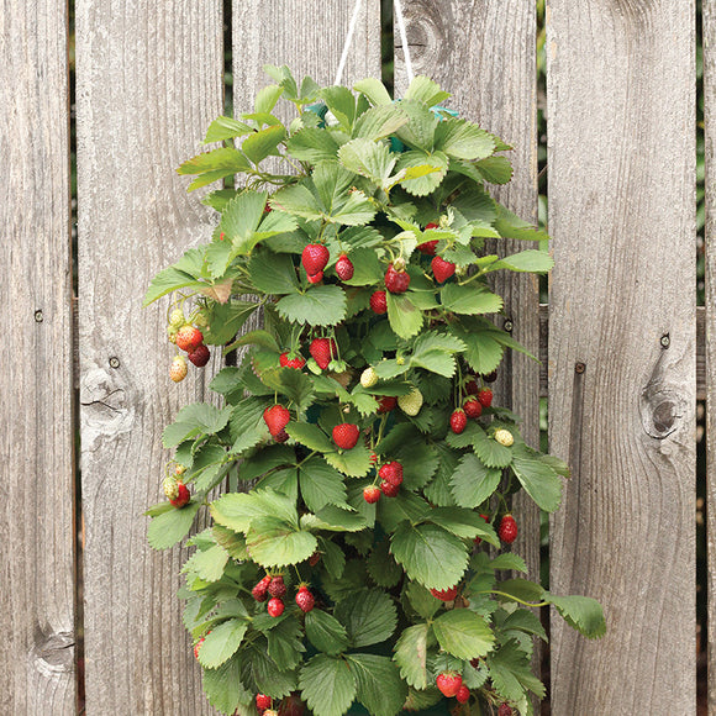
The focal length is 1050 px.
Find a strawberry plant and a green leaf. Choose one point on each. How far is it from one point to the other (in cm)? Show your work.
Strawberry plant: at (353, 412), depth ≈ 99.7 cm
Green leaf: at (430, 554), depth ≈ 97.6 cm
Offset across the image ≈ 15.0 cm
Depth offset = 99.7 - 97.6 = 2.1 cm
Distance = sqrt(offset across the image^2 + depth offset^2) = sqrt(15.0^2 + 2.1^2) = 15.1 cm
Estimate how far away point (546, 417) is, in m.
1.278
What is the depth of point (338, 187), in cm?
99.4
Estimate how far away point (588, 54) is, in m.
1.250
